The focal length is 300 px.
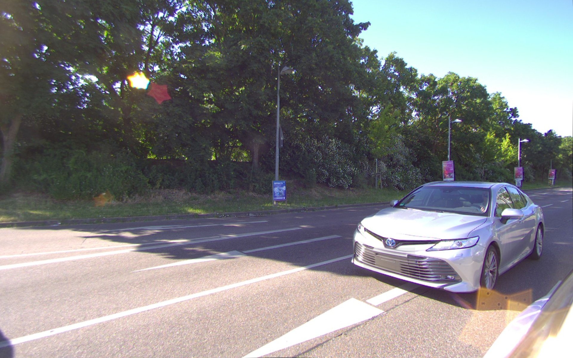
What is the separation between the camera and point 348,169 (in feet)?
68.7

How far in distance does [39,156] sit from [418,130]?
3081 cm

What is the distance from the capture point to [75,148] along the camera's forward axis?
13.7 m

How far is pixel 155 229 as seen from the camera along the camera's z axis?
8265 mm

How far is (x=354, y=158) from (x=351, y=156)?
1.20 feet

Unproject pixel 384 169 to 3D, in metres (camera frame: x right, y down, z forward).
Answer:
(8.48, -0.48, 24.57)

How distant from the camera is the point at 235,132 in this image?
15.5m

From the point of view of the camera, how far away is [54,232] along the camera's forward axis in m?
7.71

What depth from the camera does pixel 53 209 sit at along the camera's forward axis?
10.3m

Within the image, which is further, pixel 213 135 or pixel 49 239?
pixel 213 135

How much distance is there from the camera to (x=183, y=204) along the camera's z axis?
12.5 metres

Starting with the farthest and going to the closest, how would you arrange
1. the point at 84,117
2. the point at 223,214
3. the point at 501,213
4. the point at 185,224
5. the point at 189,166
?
the point at 84,117
the point at 189,166
the point at 223,214
the point at 185,224
the point at 501,213

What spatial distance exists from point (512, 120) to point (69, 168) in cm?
5887

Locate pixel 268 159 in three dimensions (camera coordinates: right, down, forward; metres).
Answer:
(-0.89, -0.96, 18.74)

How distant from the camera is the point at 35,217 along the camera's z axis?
8.92 meters

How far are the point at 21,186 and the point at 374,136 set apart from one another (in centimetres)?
2009

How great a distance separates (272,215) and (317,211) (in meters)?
2.40

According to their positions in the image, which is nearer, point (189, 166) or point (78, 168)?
point (78, 168)

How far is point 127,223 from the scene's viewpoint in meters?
9.27

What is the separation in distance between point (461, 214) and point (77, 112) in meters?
16.9

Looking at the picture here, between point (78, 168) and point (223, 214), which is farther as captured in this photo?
point (78, 168)

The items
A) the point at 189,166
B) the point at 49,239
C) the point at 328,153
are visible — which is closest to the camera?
the point at 49,239

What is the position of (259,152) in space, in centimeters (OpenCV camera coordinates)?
(-150, -145, 1912)
